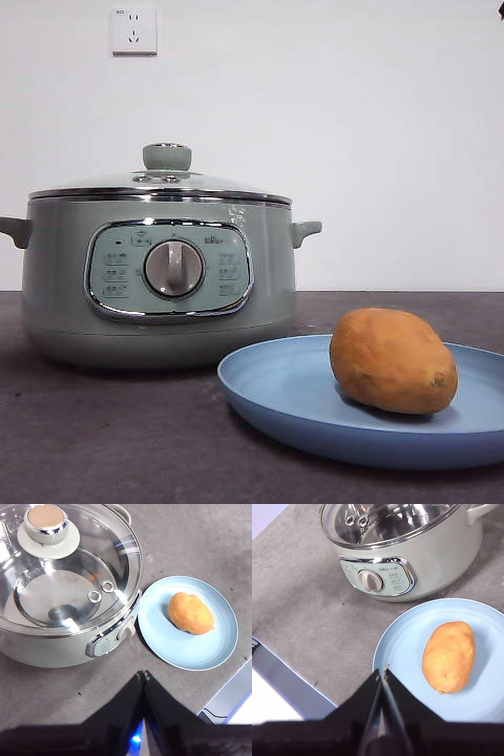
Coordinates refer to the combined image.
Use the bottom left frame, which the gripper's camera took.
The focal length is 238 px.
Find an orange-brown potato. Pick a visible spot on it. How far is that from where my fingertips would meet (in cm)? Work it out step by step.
Where the fingertips would meet: pixel (142, 678), depth ≈ 13.3 cm
Orange-brown potato: pixel (190, 612), depth ≈ 42.4 cm
Forward = object depth - fingertip depth = 42.4 - 13.3 = 29.1 cm
Right of the fingertips ≈ 8.5 cm
Down from the fingertips ≈ -5.8 cm
Total distance = √(forward² + right² + down²) = √(29.1² + 8.5² + (-5.8)²) = 30.9 cm
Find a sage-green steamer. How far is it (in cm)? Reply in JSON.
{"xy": [50, 653], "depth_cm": 30.8}
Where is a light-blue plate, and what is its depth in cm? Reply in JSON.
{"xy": [191, 651], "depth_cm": 44.1}
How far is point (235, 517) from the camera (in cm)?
63.7
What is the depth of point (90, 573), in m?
0.427
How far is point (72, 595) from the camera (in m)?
0.404
